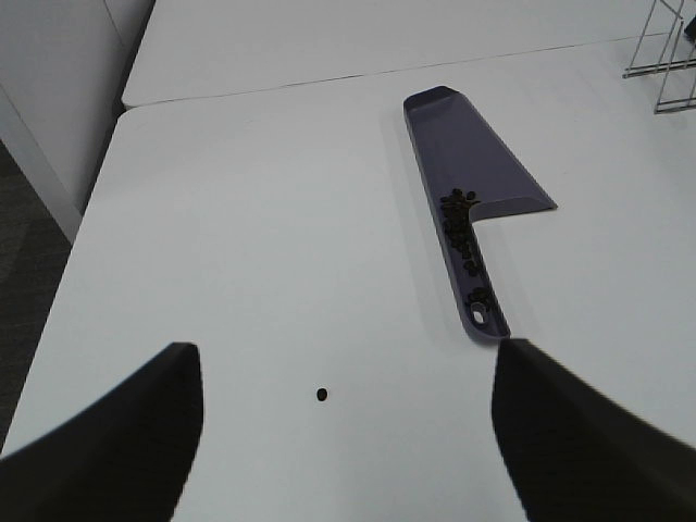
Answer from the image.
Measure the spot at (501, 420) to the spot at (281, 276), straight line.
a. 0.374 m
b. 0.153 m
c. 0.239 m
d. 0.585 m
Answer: a.
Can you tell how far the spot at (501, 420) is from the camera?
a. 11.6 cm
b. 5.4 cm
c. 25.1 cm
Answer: a.
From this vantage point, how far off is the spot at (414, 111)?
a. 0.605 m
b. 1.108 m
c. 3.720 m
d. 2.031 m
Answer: a.
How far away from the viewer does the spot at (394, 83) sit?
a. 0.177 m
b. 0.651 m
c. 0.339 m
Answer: b.
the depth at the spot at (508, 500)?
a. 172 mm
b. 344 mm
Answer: b.
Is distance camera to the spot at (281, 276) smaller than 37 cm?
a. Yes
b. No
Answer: b.
